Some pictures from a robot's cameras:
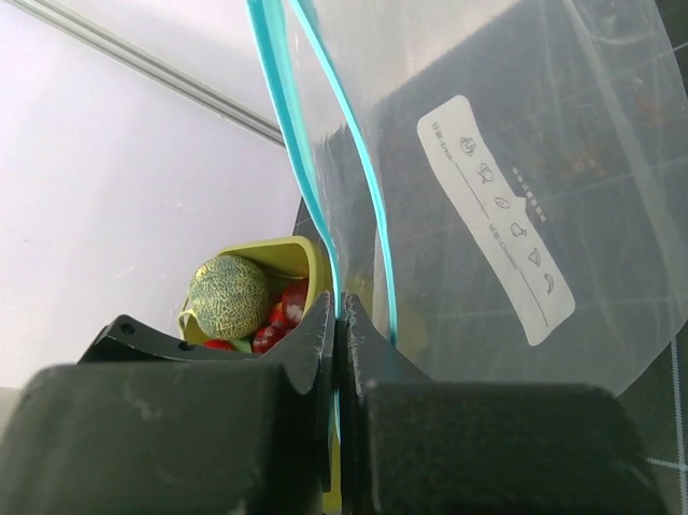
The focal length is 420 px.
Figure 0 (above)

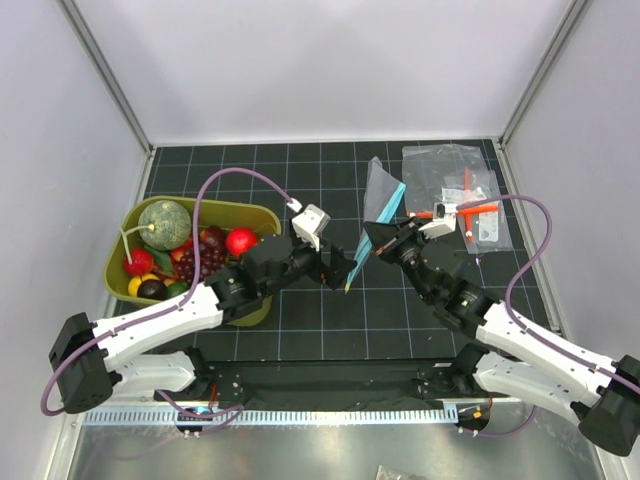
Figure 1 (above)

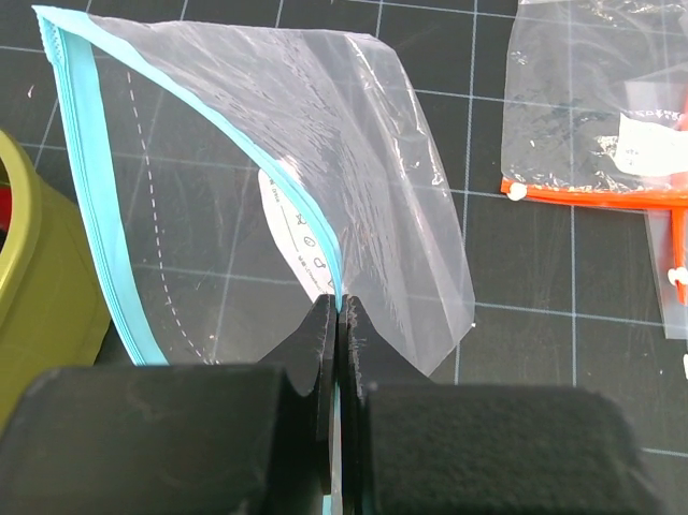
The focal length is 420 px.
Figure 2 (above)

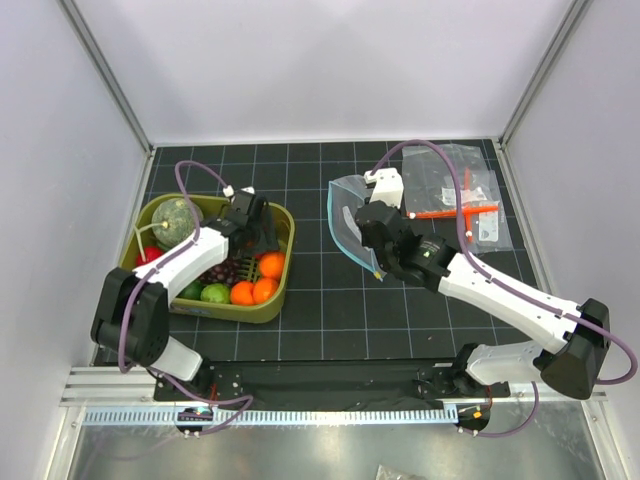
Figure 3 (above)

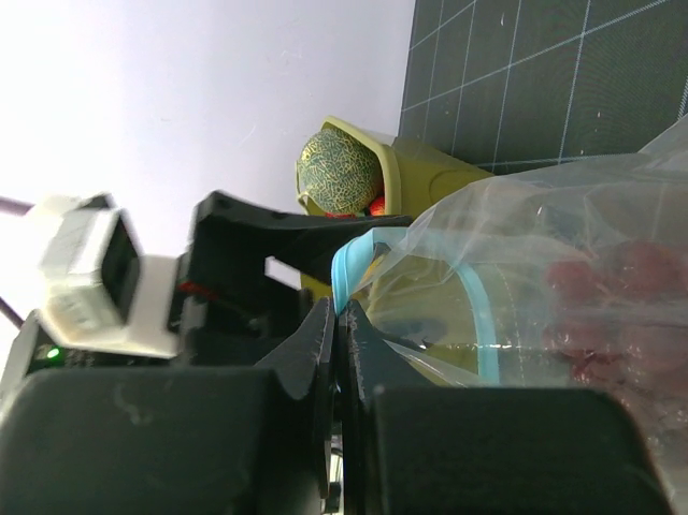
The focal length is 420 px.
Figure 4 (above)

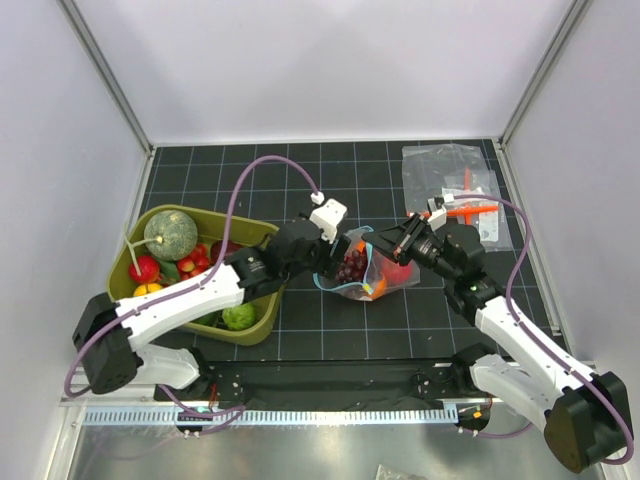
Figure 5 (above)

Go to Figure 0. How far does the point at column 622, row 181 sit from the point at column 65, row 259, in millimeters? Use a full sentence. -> Taking depth into account, the point at column 65, row 259 and the point at column 622, row 181 are 766 millimeters apart.
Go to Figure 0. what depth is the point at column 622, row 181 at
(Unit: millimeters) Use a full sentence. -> The camera's distance to the point at column 622, row 181 comes out to 346 millimeters.
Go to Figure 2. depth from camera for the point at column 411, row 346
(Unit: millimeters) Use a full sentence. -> The point at column 411, row 346 sits 376 millimeters from the camera.
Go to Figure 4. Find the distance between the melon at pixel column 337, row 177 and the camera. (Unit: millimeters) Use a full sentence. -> Measured from the camera, the melon at pixel column 337, row 177 is 533 millimeters away.
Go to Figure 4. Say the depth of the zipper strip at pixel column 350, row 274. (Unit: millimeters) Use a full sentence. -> From where the picture was taken, the zipper strip at pixel column 350, row 274 is about 140 millimeters away.
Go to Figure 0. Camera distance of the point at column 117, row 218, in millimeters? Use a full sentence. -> The picture puts the point at column 117, row 218 at a depth of 731 millimeters.
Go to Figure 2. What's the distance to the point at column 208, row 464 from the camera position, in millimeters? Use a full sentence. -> The distance between the lens and the point at column 208, row 464 is 30 millimeters.
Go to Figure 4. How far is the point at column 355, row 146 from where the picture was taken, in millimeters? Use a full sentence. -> The depth of the point at column 355, row 146 is 531 millimeters.
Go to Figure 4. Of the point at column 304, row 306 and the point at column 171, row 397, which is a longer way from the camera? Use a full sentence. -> Of the two, the point at column 304, row 306 and the point at column 171, row 397, the farther is the point at column 304, row 306.
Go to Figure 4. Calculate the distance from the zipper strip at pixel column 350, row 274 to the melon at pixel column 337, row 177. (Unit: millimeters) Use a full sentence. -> distance from the zipper strip at pixel column 350, row 274 to the melon at pixel column 337, row 177 is roughly 407 millimeters
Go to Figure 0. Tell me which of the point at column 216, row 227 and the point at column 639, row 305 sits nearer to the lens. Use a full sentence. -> Comparing the point at column 216, row 227 and the point at column 639, row 305, the smaller distance from the camera belongs to the point at column 639, row 305.
